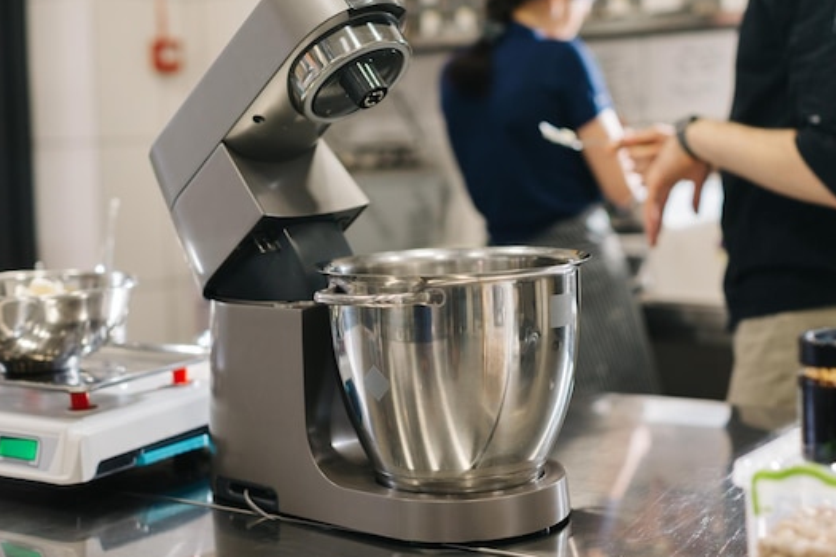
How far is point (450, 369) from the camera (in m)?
0.900
